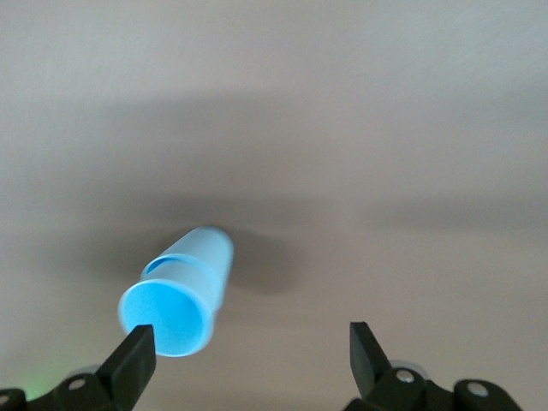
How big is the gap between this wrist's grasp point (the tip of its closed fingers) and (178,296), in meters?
0.151

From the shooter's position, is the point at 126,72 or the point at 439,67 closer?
the point at 439,67

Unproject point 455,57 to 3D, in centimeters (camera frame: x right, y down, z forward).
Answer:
(14.9, -12.4, 27.2)

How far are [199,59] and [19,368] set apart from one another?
21.24 inches

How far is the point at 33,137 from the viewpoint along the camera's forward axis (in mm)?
356

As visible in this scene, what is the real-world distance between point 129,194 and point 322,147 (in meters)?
0.216

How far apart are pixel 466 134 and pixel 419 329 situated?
223 millimetres

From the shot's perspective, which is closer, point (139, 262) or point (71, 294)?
point (139, 262)

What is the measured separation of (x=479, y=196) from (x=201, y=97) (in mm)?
281

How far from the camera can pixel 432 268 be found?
348 mm

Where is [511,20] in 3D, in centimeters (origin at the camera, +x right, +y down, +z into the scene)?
(18.4, -14.6, 25.7)

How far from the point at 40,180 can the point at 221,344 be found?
296 mm

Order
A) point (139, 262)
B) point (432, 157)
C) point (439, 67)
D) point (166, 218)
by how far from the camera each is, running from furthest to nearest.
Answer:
point (139, 262), point (166, 218), point (432, 157), point (439, 67)

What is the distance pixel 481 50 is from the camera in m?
0.268

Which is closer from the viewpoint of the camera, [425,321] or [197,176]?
[197,176]

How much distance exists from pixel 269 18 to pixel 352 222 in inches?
8.09

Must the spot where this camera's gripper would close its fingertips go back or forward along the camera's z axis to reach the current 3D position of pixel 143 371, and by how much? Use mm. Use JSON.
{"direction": "back", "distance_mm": 28}

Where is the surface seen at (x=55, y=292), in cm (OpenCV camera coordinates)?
(-29.2, 11.3, 43.3)

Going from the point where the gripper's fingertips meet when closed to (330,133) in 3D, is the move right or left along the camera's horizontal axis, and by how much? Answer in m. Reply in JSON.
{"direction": "right", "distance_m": 0.062}

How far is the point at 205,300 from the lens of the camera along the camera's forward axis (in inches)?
10.11

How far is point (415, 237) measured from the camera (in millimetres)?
338

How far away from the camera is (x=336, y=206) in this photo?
0.338 meters

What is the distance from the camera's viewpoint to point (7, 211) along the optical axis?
39.7 cm

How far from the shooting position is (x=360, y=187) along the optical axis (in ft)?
1.074

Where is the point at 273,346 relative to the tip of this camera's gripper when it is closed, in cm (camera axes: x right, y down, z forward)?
(0.7, 12.0, 26.1)

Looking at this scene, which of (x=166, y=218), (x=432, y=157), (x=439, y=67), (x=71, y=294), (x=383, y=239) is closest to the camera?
(x=439, y=67)

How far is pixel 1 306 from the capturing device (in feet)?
1.502
